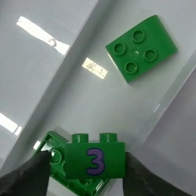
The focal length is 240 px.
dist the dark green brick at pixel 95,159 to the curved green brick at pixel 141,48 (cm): 9.4
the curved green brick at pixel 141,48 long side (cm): 4.5
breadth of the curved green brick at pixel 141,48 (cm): 3.2
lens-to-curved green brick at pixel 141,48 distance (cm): 17.7
